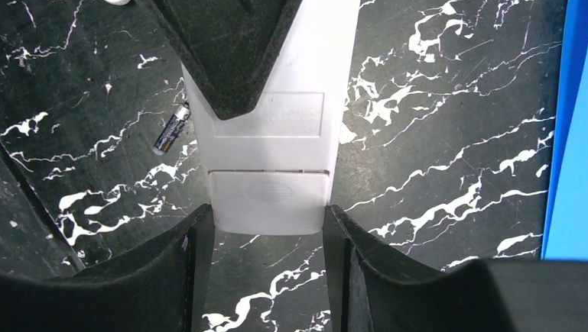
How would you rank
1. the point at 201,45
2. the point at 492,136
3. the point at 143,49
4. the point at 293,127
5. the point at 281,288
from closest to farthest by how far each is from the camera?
the point at 201,45, the point at 293,127, the point at 143,49, the point at 492,136, the point at 281,288

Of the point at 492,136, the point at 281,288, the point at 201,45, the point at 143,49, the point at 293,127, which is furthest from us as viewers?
the point at 281,288

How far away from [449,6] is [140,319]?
0.853 feet

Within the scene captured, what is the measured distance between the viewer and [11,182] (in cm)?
25.6

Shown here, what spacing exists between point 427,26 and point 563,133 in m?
0.13

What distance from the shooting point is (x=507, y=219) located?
0.899ft

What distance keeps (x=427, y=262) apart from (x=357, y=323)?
0.24 meters

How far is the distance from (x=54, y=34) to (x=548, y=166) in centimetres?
38.3

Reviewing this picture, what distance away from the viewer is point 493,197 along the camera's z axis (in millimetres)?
269

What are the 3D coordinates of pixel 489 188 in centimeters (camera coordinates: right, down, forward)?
(15.7, 1.8, 26.7)

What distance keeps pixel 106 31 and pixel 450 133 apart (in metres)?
0.26

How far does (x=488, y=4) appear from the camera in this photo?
23.3 cm

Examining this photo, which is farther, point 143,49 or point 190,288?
point 143,49

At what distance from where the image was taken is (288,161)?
0.422ft

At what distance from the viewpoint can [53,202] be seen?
0.850ft

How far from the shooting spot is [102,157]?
9.91 inches

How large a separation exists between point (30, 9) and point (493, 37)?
0.33 meters

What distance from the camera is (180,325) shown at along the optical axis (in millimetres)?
88

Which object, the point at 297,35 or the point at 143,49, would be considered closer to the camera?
the point at 297,35

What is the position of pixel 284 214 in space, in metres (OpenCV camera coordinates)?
(-0.004, 0.021, 0.143)

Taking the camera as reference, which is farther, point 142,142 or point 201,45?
point 142,142

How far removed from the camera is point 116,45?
0.23m

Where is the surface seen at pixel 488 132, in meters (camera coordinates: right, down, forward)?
(0.148, -0.026, 0.256)
